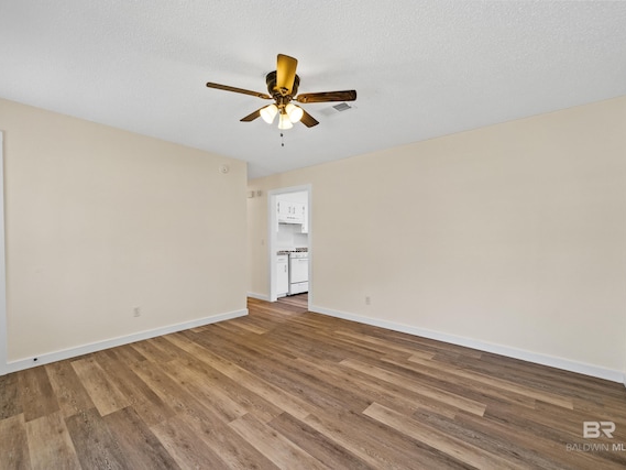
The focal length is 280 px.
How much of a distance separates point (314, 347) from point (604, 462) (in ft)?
7.49

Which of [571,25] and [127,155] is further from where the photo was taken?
[127,155]

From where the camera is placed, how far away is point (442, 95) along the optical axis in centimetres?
247

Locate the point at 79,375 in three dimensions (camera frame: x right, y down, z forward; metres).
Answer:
(-2.12, 1.28, 2.45)

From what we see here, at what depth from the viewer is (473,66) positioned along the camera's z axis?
2.06 meters

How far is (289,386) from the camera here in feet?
7.68

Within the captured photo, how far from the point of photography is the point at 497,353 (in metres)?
3.05

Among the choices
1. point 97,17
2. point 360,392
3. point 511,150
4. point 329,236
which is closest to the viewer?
point 97,17

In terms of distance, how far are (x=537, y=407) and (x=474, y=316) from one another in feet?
3.89

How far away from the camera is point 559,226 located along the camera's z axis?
276 centimetres

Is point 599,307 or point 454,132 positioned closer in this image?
point 599,307

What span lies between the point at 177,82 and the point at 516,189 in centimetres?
339

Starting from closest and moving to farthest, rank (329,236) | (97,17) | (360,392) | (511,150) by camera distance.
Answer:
(97,17)
(360,392)
(511,150)
(329,236)

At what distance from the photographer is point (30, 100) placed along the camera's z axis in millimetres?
2511

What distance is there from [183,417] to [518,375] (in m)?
2.85

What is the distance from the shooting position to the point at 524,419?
196cm

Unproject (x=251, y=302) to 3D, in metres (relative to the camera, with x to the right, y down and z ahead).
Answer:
(-1.23, 1.33, 5.46)

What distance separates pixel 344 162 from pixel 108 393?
3908mm

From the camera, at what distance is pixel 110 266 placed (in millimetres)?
3124

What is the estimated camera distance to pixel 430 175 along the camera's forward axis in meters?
3.55

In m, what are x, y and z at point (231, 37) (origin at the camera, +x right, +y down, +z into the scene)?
(-0.52, -1.24, 1.74)

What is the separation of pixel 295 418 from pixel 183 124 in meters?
3.05
